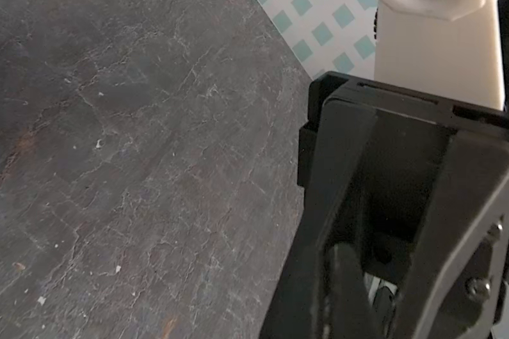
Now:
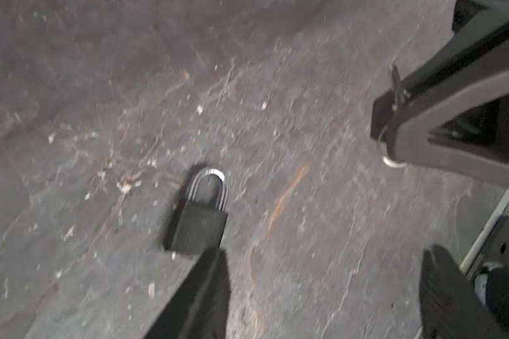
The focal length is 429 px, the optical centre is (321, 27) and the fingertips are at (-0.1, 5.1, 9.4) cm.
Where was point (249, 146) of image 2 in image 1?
[106, 320]
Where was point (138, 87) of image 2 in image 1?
out of view
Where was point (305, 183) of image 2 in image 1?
[174, 336]
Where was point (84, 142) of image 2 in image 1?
out of view
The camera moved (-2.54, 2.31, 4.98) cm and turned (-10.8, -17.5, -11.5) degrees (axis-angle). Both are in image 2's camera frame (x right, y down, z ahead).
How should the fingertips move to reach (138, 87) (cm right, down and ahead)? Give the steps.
Same point in image 1: out of view, so can't triangulate
Depth ≈ 27.3 cm
Right of the camera ≈ -11.7 cm
Down from the camera ≈ 3.5 cm
Offset = (right, down, depth) - fingertips = (-11.7, 3.5, 27.3) - (-0.1, 5.1, 9.4) = (-11.6, -1.6, 17.9) cm
Would closing now pinch that exact spot? no
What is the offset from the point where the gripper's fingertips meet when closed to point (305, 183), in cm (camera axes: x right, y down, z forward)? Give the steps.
Same point in image 1: (174, 336)
Lens distortion: small, but non-square pixels can throw off triangulation
Depth ≈ 33.4 cm
Right of the camera ≈ -1.3 cm
Down from the camera ≈ 11.3 cm
Offset = (right, down, depth) - fingertips = (-1.3, 11.3, 33.4) - (-0.1, 5.1, 9.4) = (-1.2, 6.2, 24.0) cm
Would closing now pinch that exact spot? no
